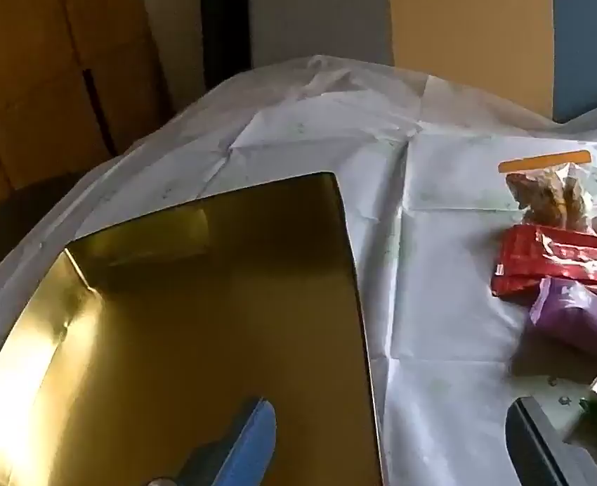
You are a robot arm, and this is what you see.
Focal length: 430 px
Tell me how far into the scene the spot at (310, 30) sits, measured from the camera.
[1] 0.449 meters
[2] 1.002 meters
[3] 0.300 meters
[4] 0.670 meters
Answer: [2] 1.002 meters
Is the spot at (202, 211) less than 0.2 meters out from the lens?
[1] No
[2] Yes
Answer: [1] No
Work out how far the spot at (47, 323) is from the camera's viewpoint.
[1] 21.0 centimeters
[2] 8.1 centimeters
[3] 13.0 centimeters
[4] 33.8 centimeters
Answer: [4] 33.8 centimeters
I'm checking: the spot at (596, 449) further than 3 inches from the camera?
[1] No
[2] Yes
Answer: [2] Yes
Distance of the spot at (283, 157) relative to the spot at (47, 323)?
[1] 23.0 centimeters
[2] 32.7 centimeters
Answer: [2] 32.7 centimeters
